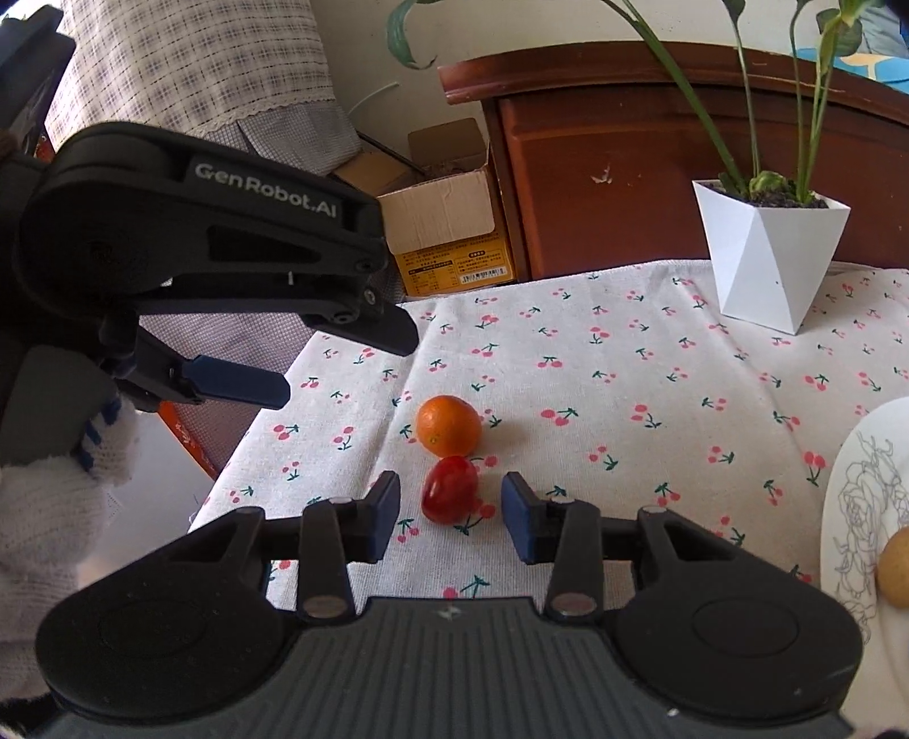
Give your best guess for how wide the red tomato at [449, 498] is. Answer in millimeters.
22 mm
Tell me how far into the scene the white faceted plant pot at [771, 257] sits, measured from the camera.
A. 40 mm
B. 85 mm
C. 180 mm
C
What's the 3D distance the white faceted plant pot at [771, 257] to the cherry-print cloth at [613, 386]?
A. 124 mm
B. 264 mm
A
